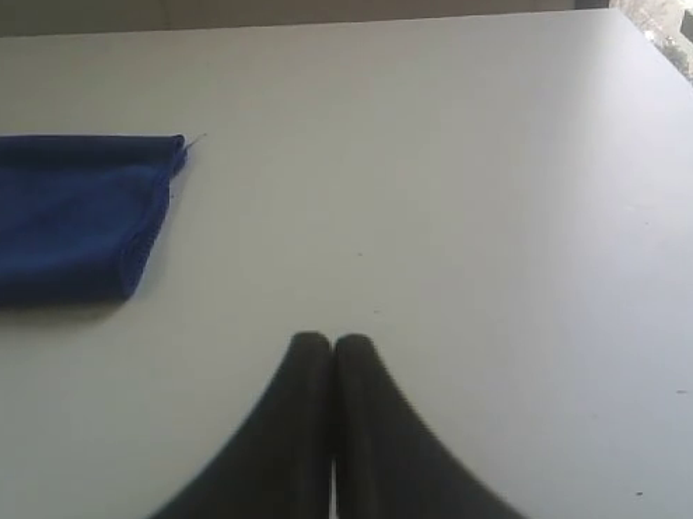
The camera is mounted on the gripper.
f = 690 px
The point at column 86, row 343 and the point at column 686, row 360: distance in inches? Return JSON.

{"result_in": 11.6}

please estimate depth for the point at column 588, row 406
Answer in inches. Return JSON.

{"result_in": 12.5}

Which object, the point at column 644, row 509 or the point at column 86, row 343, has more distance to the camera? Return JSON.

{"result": "point at column 86, row 343"}

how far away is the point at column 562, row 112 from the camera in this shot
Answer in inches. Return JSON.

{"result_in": 20.8}

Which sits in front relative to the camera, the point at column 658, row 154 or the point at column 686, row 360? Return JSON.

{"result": "point at column 686, row 360"}

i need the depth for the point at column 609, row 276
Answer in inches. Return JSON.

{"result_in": 15.1}

